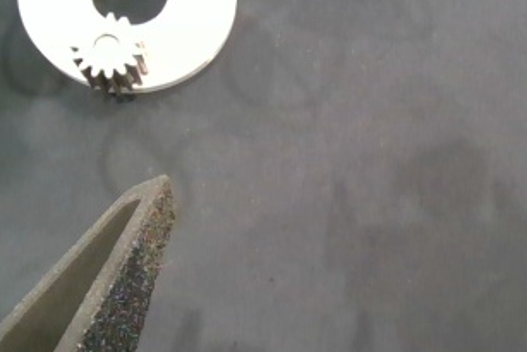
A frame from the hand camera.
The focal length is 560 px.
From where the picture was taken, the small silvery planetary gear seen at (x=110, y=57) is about 0.34 m away.
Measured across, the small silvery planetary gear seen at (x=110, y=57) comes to 0.04 m.
